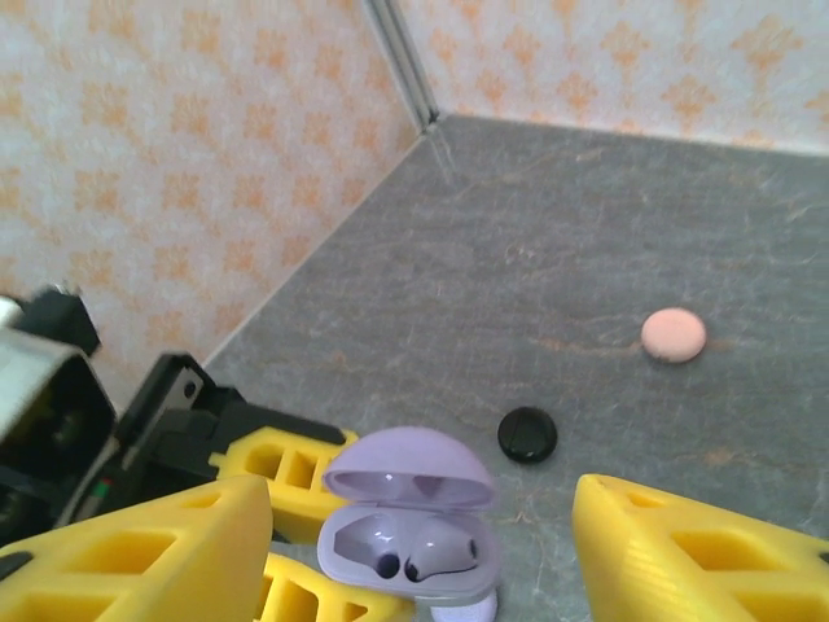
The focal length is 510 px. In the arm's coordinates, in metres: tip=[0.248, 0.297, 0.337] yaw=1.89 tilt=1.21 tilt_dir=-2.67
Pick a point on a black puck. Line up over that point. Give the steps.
Black puck: at (527, 434)
Spot straight below the gripper: (490, 562)
Gap right in the image ≈ -0.025 m, ignoring height (the point only appears right of the landing spot because of the viewpoint)
Gap up in the image ≈ 0.163 m
Image right, in the arm's axes = (cos(yaw), sin(yaw)) = (cos(1.89), sin(1.89)) = (-0.314, 0.949)
Image up, in the arm's axes = (-sin(yaw), cos(yaw)) = (-0.949, -0.314)
Move = gap right · image right + gap up · image up = -0.025 · (-0.314, 0.949) + 0.163 · (-0.949, -0.314) = (-0.147, -0.075) m
Target = tip + move = (0.248, 0.297) + (-0.147, -0.075) = (0.101, 0.222) m
Length of the move = √((-0.147)² + (-0.075)²) = 0.165 m
Lined up to begin with (within 0.02 m)? 0.165 ≥ 0.02, so no
